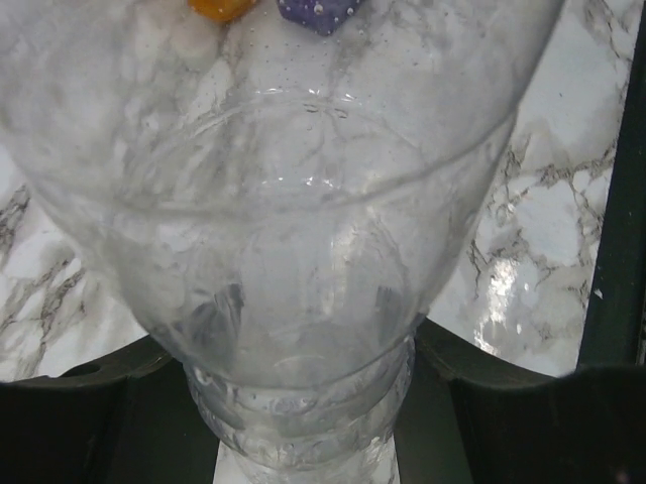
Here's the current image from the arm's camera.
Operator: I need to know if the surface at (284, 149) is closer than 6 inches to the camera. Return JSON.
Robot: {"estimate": false}
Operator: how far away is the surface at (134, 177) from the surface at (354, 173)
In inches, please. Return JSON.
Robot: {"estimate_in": 6.5}
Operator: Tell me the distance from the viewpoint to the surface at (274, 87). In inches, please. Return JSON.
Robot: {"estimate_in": 12.0}
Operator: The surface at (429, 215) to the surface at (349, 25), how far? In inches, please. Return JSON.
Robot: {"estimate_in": 7.0}
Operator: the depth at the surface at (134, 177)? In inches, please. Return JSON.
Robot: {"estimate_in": 11.6}
